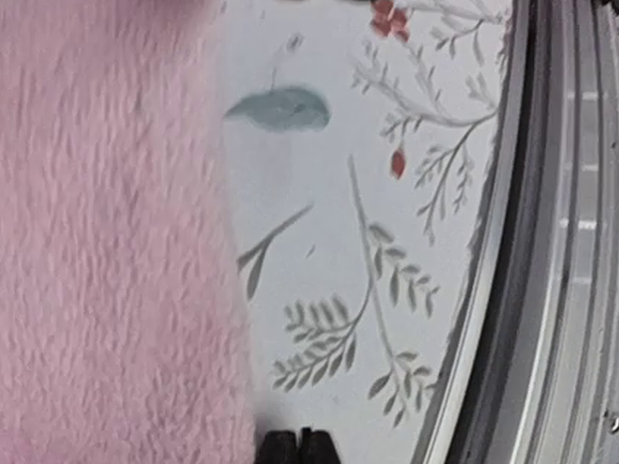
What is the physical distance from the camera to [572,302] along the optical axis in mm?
198

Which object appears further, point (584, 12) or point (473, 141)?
point (584, 12)

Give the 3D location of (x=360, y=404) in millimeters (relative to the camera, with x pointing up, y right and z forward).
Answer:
(-44, 13, 123)

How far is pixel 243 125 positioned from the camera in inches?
4.62

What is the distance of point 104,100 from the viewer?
9.9 centimetres

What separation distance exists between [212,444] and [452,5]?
18.5 centimetres

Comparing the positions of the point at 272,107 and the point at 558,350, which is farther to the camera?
the point at 558,350

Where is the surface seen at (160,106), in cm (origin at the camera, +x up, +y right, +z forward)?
(2.8, -3.4, 10.7)

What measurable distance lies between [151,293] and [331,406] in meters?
0.052

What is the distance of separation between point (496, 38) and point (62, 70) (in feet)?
0.613

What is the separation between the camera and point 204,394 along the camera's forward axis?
101 mm

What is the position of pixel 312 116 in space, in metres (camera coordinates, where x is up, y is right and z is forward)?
(0.031, 0.001, 0.131)

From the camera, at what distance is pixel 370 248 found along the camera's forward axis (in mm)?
134

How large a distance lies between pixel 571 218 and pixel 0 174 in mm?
220

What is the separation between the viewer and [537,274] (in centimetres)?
18.4

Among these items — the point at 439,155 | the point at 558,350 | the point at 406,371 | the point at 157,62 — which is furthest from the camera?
the point at 558,350

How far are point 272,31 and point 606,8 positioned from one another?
0.355 metres

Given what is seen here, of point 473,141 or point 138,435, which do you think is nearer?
point 138,435

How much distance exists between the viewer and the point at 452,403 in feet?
0.469

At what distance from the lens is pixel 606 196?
9.49 inches

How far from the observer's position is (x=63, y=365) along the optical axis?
8.5cm

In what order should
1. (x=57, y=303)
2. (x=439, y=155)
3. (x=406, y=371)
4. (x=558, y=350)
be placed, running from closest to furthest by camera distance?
(x=57, y=303), (x=406, y=371), (x=439, y=155), (x=558, y=350)

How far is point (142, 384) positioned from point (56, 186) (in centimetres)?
4.3
